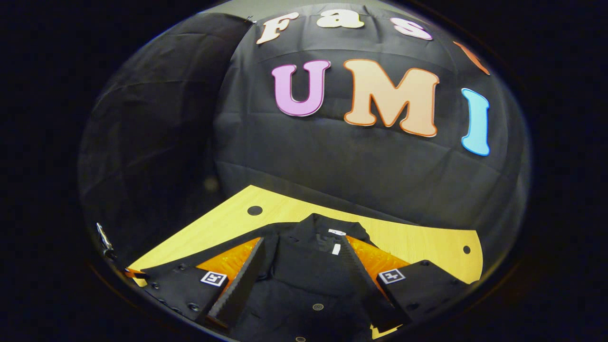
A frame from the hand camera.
<question>The spot at pixel (432, 157) is how far from the camera in centimetres?</question>
<answer>approximately 41.0 cm</answer>
<question>Which of the spot at pixel (413, 142) and the spot at pixel (212, 290) is at the front, depth-wise?</question>
<answer>the spot at pixel (212, 290)</answer>
<question>Does the camera see the spot at pixel (420, 240) from a shorter distance than the spot at pixel (196, 222)? True or false?</question>
<answer>true</answer>
<question>How far back from the lens is the spot at pixel (236, 225) in centimetres?</question>
<answer>approximately 45.0 cm</answer>
